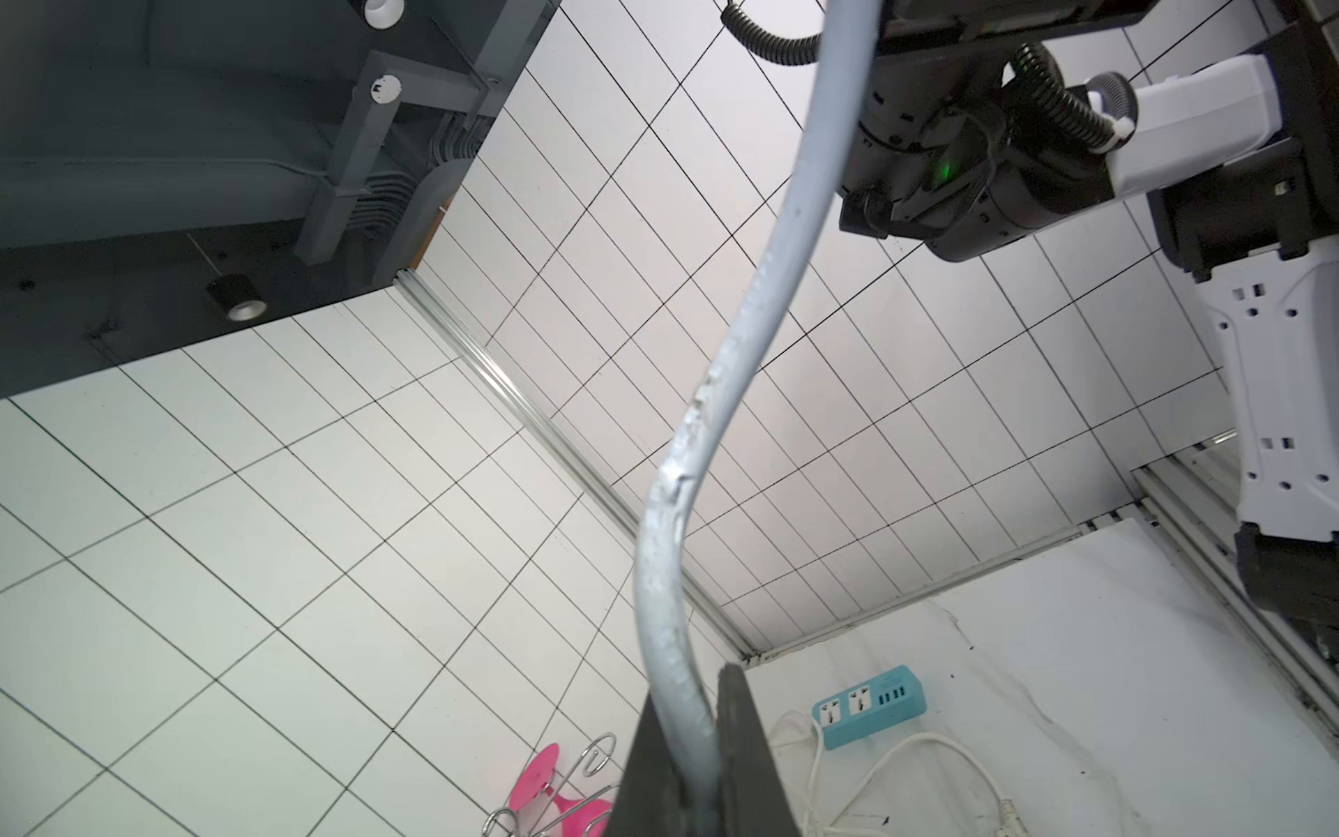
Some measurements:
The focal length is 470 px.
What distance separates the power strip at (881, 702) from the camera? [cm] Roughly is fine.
60 centimetres.
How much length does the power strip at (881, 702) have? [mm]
141 millimetres.
